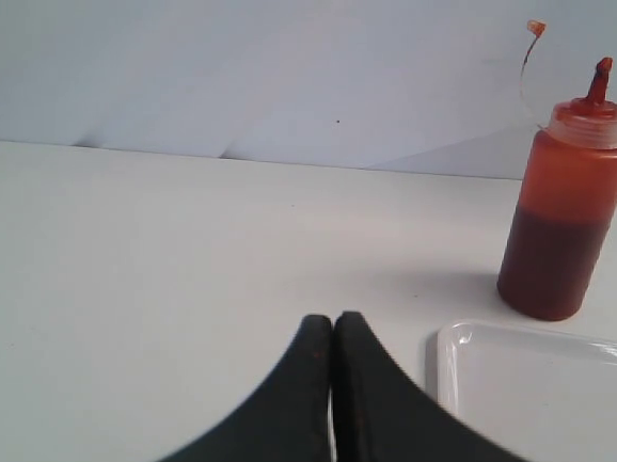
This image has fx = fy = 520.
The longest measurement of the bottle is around 19.3 cm.
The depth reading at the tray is 40.7 cm.
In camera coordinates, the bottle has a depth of 39.3 cm.
